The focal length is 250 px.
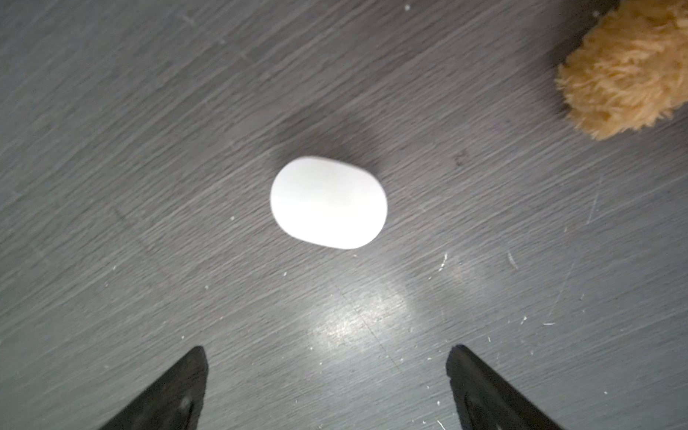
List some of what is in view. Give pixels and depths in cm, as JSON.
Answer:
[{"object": "worktop", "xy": [106, 107], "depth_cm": 13.0}]

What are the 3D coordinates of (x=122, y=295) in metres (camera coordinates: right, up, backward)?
(-0.150, -0.052, -0.160)

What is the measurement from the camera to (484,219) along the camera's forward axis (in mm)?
157

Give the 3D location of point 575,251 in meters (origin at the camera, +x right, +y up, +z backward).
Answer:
(0.146, -0.022, -0.165)

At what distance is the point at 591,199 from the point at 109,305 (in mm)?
315

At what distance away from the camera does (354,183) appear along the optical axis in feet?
0.41

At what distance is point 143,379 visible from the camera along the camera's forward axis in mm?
179

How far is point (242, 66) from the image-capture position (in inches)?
5.05

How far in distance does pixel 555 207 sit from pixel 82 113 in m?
0.28

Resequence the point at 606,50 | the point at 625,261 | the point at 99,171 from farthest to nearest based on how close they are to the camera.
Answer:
the point at 625,261 > the point at 99,171 > the point at 606,50

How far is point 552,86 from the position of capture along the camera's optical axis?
0.454 feet

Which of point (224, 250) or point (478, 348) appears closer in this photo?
point (224, 250)

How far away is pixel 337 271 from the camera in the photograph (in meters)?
0.16

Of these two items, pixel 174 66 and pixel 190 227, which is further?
pixel 190 227

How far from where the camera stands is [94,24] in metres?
0.12

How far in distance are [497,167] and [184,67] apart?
18.0cm

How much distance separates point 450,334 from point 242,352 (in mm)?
149

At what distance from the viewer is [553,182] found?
152 millimetres
